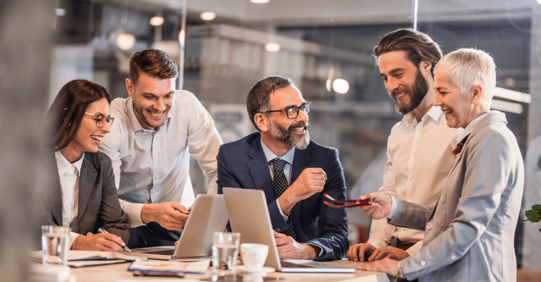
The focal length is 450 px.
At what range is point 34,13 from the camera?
401 mm

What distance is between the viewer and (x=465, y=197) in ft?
4.80

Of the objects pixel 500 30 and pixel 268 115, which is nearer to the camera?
pixel 268 115

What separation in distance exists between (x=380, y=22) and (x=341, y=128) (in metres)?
1.31

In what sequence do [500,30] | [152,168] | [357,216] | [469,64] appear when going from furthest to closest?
[357,216] > [500,30] > [152,168] > [469,64]

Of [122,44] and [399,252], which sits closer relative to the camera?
[399,252]

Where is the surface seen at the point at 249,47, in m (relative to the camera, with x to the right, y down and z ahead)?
(-0.27, -1.24, 5.93)

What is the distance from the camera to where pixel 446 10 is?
12.7ft

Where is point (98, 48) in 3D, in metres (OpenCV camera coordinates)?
(-2.11, -1.14, 5.54)

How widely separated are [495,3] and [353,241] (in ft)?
9.19

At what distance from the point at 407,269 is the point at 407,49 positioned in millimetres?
1204

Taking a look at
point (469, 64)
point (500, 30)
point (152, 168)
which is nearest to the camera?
point (469, 64)

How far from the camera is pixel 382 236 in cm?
218

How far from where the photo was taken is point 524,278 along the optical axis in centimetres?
243

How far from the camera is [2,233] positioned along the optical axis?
391 mm

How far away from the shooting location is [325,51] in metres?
5.63

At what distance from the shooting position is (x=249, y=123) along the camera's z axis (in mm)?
5648

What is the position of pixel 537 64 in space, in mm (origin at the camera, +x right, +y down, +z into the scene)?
(1967, -561, 3312)

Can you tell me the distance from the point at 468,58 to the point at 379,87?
3741 mm

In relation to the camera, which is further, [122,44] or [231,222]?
[122,44]

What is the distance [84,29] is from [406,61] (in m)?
4.48

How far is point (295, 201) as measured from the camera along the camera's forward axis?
1.95 m

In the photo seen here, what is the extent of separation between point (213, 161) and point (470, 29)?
230 centimetres
